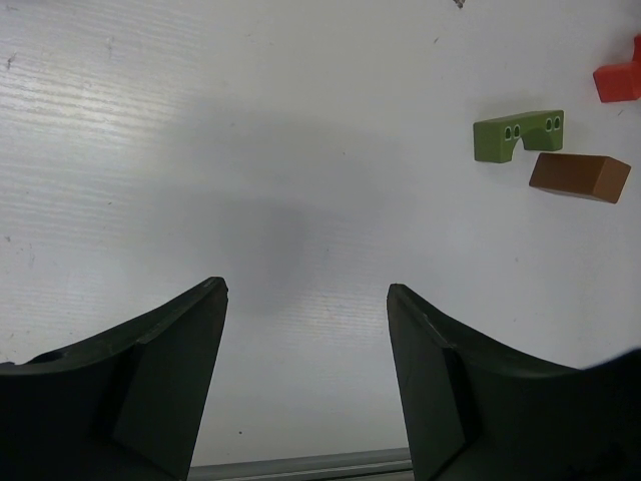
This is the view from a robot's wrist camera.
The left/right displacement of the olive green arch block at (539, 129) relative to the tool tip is 17.2 cm right.
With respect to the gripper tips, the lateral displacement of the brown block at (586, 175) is 20.5 cm right.
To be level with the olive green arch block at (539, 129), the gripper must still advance 17.6 cm.
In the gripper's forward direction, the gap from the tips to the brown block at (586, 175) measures 14.5 cm.
